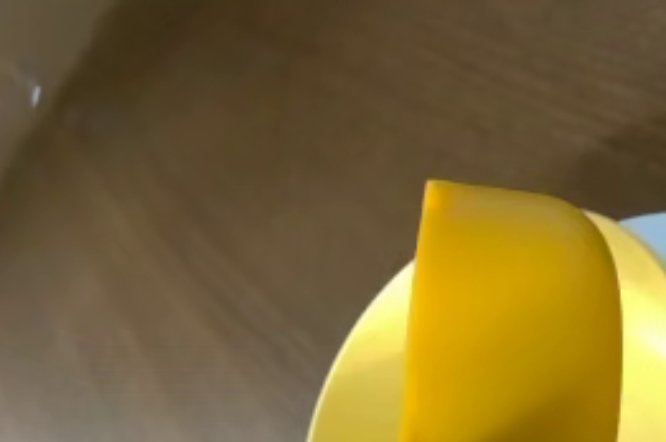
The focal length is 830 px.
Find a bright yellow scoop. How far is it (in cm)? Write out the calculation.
Position in the image: (509, 410)
Edge pixels: (405, 378), (618, 396)
Size in pixels = sqrt((618 - 405)**2 + (396 - 378)**2) = 214 px
Real size ~ 2.9 cm
Depth = focal length * real size / size in pixels = 830 * 2.9 / 214 = 11.2 cm
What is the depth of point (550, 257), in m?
0.116
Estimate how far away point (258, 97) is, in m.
0.547
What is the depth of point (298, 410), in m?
0.383
